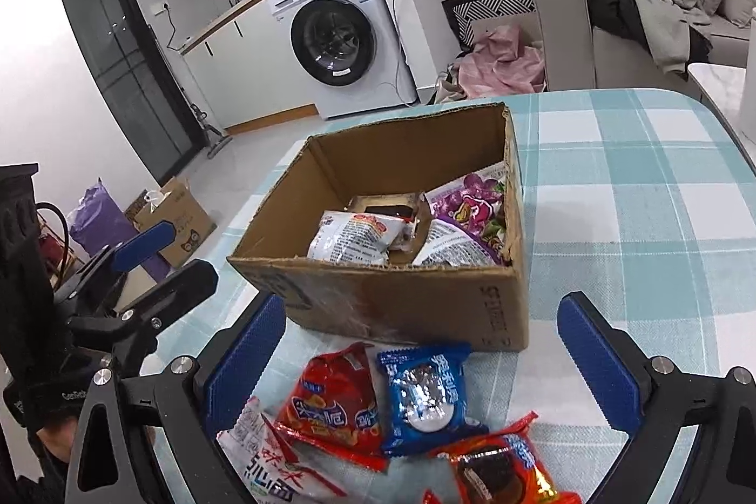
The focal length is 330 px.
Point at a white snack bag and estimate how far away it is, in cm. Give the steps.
Location: (355, 243)
Edge pixels: (315, 236), (393, 241)
Apparent size = √((393 - 315)² + (241 - 236)²) = 78 px
Physical size ≈ 6.4 cm
Distance from the camera = focal length × physical size / apparent size = 330 × 6.4 / 78 = 27.1 cm
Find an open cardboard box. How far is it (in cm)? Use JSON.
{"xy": [385, 305], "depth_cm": 18.1}
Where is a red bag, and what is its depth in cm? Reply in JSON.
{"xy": [336, 410], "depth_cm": 16.1}
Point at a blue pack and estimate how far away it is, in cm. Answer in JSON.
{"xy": [425, 397], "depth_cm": 17.2}
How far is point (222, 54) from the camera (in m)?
1.825
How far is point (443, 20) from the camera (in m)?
1.618
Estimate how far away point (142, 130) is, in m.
1.735
